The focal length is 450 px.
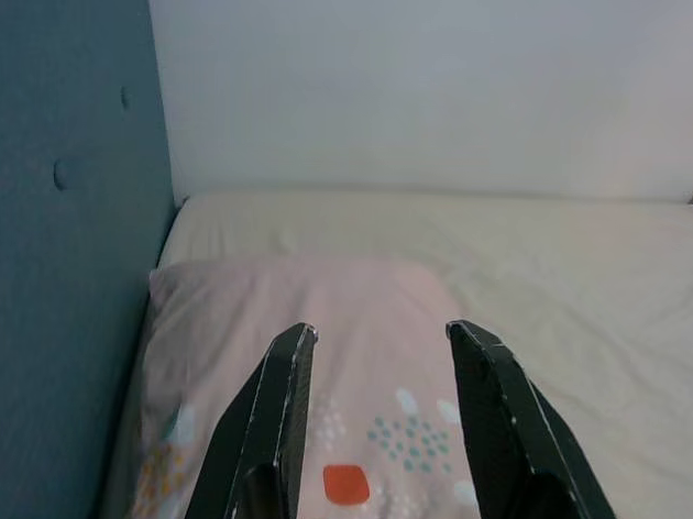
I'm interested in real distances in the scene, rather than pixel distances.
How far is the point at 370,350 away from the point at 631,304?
22.53 inches

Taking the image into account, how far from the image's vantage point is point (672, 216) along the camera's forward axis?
1.019 m

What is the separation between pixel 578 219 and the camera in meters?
0.940

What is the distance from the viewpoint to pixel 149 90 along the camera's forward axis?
618 millimetres

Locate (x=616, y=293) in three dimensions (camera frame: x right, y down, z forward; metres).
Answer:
(0.465, 0.058, 0.769)

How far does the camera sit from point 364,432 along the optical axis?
0.329 meters

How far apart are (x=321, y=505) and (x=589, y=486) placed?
0.247 meters

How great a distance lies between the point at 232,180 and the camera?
866 millimetres

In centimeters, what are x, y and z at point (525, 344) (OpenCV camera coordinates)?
(24.9, 11.9, 62.4)

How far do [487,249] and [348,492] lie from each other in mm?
601

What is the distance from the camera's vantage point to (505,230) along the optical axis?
0.863 meters

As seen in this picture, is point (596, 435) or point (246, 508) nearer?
point (246, 508)

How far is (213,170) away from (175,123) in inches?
4.19

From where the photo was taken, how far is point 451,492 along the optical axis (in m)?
0.302

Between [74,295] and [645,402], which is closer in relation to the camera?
[74,295]

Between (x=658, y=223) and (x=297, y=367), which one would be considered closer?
(x=297, y=367)

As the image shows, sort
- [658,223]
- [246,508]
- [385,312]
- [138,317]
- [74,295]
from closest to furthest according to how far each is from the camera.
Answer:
[246,508] → [74,295] → [385,312] → [138,317] → [658,223]

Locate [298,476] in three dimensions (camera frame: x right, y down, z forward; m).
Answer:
(-0.009, 0.041, 0.085)

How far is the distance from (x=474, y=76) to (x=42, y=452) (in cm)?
82.9

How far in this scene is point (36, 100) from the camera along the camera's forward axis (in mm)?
312

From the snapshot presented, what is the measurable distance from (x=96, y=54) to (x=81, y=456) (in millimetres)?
357

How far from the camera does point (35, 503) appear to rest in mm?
301

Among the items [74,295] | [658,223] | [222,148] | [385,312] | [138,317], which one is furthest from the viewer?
[658,223]
